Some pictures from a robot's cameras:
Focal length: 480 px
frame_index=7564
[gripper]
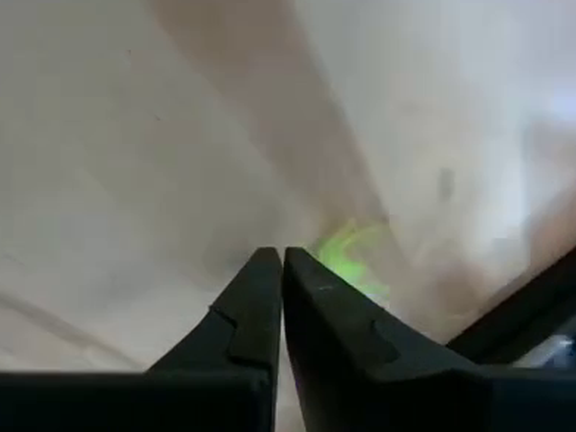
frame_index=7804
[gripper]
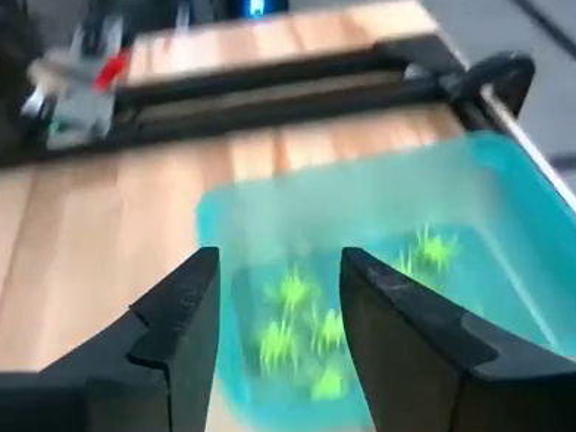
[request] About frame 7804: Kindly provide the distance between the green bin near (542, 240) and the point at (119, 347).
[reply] The actual distance between the green bin near (542, 240) and the point at (119, 347) is close to 0.270 meters.
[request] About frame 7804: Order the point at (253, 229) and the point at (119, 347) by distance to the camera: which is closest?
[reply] Of the two, the point at (253, 229) and the point at (119, 347), the one nearest the camera is the point at (119, 347).
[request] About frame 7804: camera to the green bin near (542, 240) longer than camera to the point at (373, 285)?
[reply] Yes
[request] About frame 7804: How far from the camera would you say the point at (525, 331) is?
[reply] Relative to the camera, the point at (525, 331) sits at a depth of 0.275 meters.
